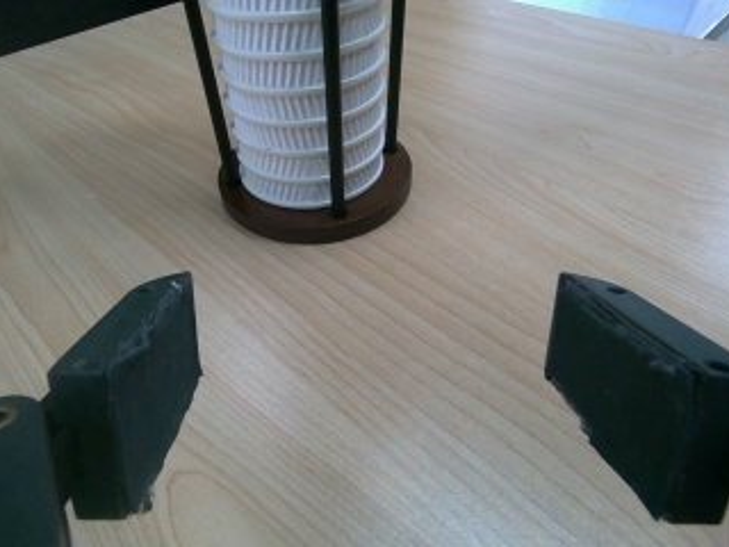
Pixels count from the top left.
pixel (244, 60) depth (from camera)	0.195 m
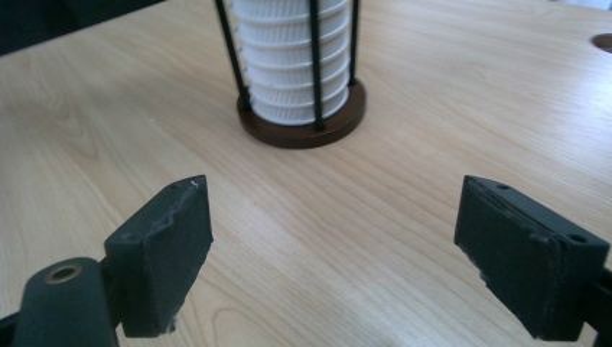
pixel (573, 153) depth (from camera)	0.206 m
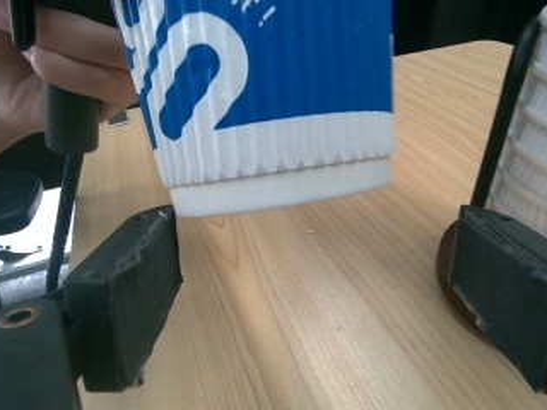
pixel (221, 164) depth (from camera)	0.084 m
